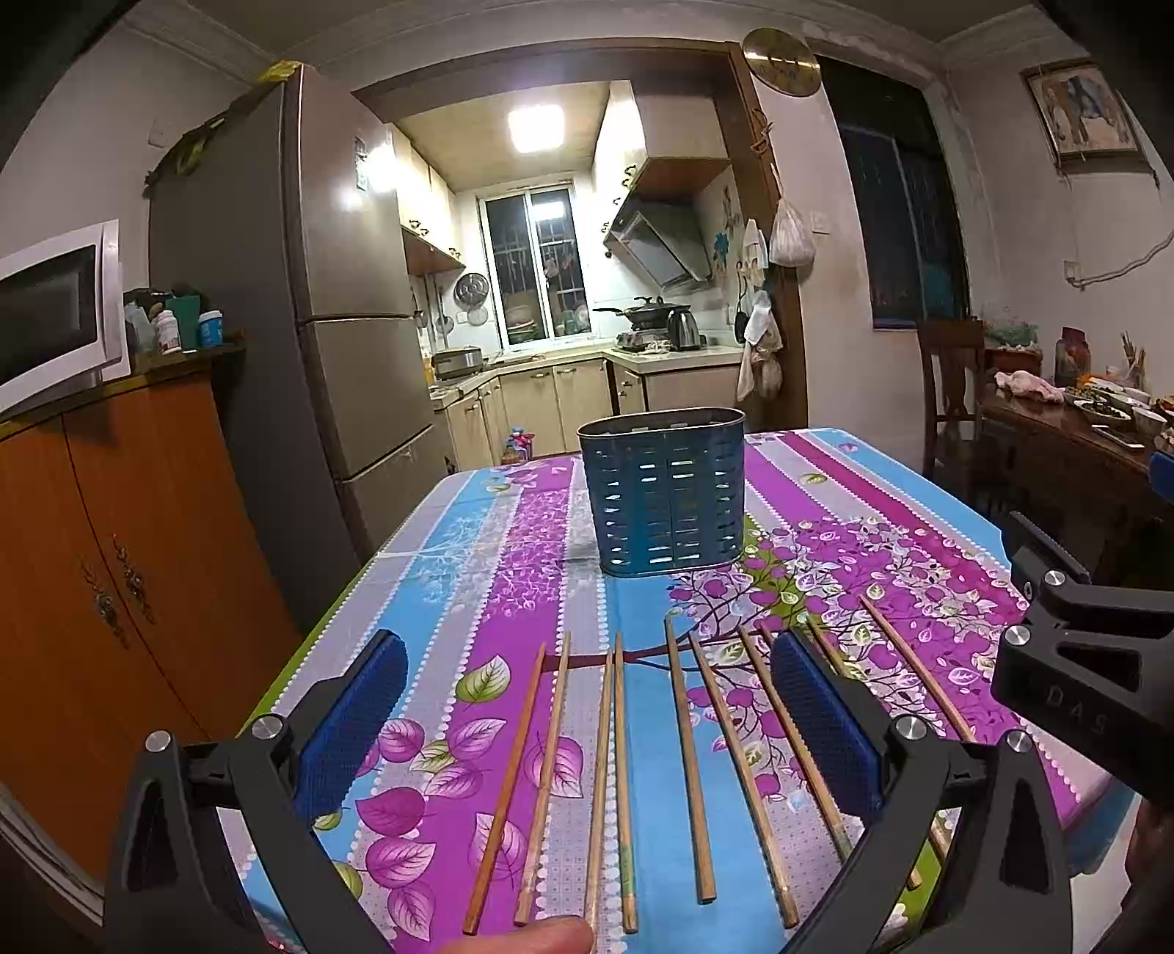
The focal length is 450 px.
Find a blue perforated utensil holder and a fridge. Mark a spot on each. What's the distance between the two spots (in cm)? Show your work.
Blue perforated utensil holder: at (665, 501), depth ≈ 40.3 cm
Fridge: at (323, 332), depth ≈ 78.2 cm
Offset in the image plane ≈ 71.2 cm
Depth offset = 78.2 − 40.3 = 37.9 cm
Straight-line distance = √(offset in the image plane² + depth offset²) = √(71.2² + 37.9²) = 80.7 cm
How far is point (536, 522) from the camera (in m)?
0.591
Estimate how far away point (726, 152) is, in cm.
141.9
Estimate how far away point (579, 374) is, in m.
3.145
